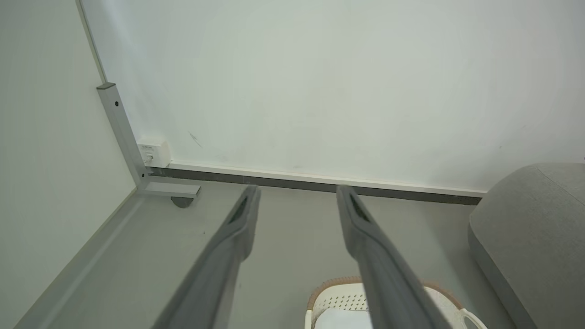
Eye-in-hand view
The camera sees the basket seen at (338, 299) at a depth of 44 cm.
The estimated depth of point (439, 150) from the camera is 74 cm.
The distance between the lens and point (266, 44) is 59 cm.
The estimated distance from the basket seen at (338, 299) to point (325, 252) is 20 cm.
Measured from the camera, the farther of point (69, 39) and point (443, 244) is point (443, 244).
